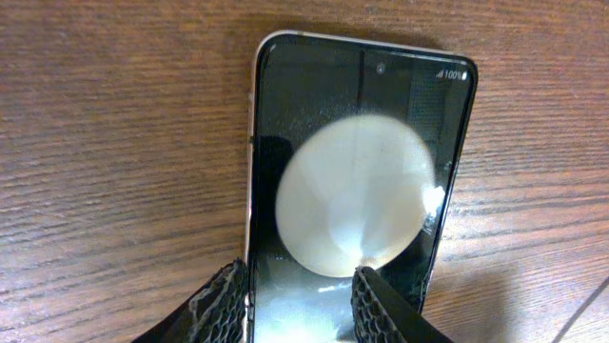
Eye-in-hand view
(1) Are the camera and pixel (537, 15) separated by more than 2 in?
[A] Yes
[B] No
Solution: [A] Yes
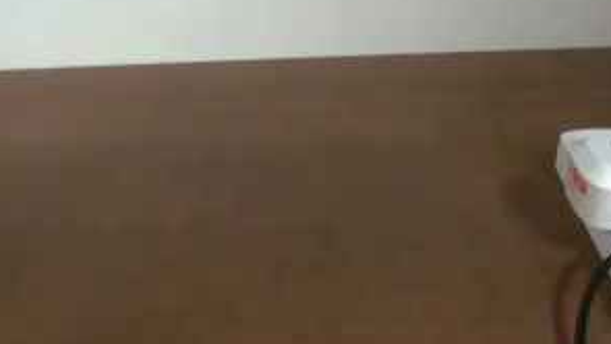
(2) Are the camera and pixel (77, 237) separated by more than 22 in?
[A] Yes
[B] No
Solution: [B] No
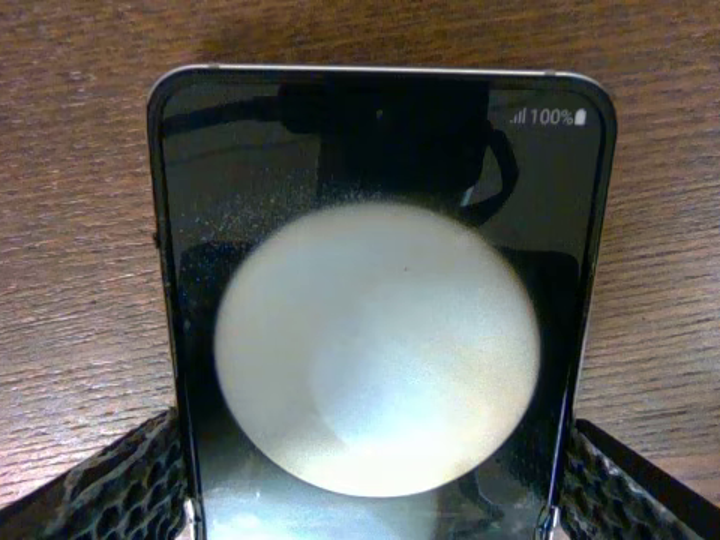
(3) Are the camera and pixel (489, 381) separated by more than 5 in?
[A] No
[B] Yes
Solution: [A] No
